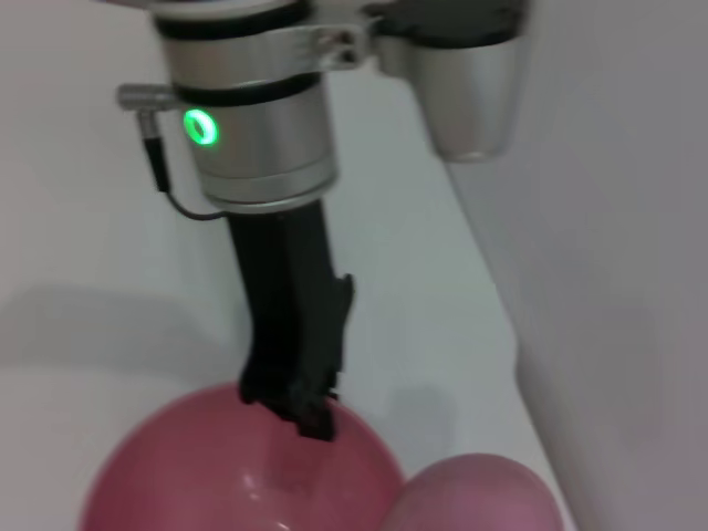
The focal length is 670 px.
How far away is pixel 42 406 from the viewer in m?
0.41

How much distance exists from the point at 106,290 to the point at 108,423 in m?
0.10

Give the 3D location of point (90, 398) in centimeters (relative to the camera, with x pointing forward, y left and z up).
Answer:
(42.6, 17.1, -8.3)

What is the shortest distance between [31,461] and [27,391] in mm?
45

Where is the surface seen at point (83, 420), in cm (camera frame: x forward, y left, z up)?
(41.6, 17.1, -9.5)

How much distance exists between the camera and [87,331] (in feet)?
1.50

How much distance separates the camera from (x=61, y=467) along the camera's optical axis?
1.301ft

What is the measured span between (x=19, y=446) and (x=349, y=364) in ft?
0.75

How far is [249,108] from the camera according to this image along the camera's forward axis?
24.0 cm

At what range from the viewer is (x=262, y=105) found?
0.24 meters

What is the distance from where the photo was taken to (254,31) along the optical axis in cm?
22.7

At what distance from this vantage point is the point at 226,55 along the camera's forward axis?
0.757 feet

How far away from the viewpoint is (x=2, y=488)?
15.00 inches

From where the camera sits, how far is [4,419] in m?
0.40

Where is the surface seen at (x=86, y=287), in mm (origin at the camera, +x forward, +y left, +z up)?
(479, 195, -14)

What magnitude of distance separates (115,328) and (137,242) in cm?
7.8

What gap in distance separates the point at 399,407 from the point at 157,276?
207 millimetres
